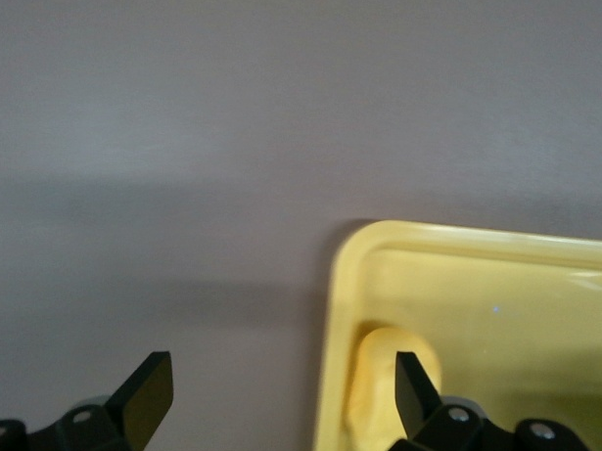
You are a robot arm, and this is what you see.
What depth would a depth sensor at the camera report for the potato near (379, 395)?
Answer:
0.256m.
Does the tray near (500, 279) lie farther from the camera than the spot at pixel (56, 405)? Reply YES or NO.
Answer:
NO.
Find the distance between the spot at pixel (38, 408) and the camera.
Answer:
0.331m.
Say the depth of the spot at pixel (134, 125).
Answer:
0.292m.
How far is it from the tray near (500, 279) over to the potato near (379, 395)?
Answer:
0.124m.
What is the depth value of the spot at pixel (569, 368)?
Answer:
0.280m.
